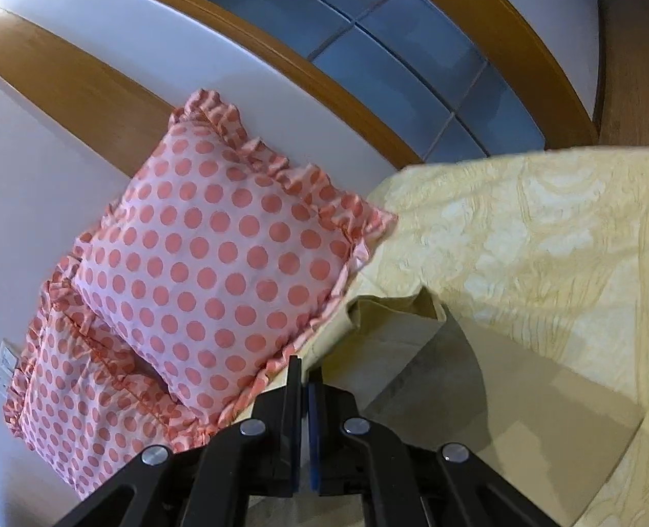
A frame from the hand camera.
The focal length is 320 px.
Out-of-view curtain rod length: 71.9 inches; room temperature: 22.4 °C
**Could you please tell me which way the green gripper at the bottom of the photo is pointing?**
The gripper is actually black, and it points up towards the folded beige cloth and the pillows.

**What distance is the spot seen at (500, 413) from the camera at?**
approx. 14.3 centimetres

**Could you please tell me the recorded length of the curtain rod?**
71.9 inches

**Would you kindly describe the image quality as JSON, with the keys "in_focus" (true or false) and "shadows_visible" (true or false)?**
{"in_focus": true, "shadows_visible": true}

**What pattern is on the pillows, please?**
Polka dots

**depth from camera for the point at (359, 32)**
approx. 99.9 centimetres

